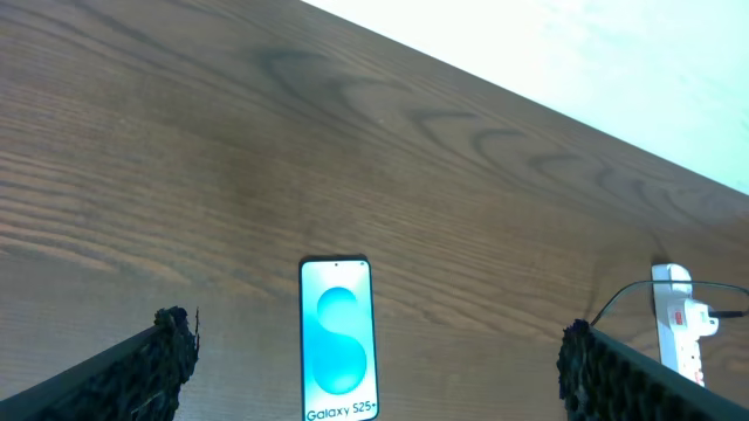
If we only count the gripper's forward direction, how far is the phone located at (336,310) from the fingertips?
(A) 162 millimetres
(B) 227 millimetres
(B)
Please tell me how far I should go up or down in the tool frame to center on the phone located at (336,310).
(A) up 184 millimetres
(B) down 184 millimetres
(B)
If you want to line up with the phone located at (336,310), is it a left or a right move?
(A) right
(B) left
(B)
